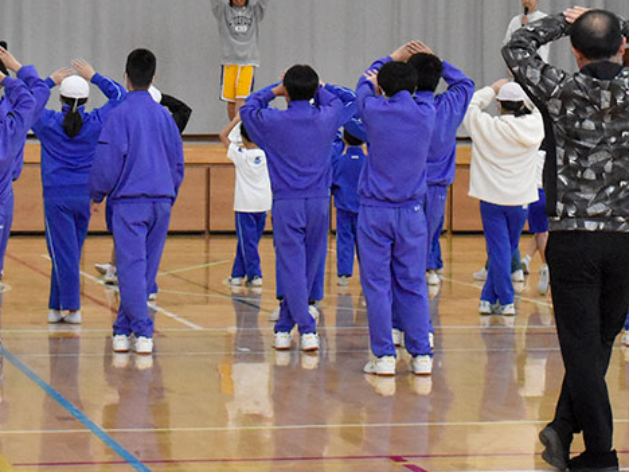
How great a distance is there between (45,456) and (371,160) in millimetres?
2793

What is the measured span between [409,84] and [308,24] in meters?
14.2

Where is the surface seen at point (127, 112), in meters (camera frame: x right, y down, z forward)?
(-1.12, -0.74, 8.77)

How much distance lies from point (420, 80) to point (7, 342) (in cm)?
320

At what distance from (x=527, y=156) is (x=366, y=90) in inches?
128

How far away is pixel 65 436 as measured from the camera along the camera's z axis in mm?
6637

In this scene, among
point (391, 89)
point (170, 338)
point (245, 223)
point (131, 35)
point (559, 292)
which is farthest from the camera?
point (131, 35)

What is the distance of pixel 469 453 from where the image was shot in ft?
21.0

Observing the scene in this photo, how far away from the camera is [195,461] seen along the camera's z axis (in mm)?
6162

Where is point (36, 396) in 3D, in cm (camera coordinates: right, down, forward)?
(-144, 83, 764)

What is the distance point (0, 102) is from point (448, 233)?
404 inches

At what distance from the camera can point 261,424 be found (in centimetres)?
698

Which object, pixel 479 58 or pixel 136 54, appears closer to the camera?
pixel 136 54

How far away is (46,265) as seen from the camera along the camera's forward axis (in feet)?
47.0

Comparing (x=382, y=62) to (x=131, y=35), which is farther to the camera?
(x=131, y=35)

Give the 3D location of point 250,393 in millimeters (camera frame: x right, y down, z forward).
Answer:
(-339, 832, 7816)

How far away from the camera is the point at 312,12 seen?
72.6 feet

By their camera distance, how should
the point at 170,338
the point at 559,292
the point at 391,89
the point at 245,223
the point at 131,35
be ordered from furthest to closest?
the point at 131,35
the point at 245,223
the point at 170,338
the point at 391,89
the point at 559,292

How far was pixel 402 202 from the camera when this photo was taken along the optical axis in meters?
8.18

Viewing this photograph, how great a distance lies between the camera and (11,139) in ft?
26.0

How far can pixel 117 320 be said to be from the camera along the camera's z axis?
913cm

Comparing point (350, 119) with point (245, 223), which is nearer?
point (350, 119)

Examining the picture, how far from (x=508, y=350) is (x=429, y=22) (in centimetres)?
1370
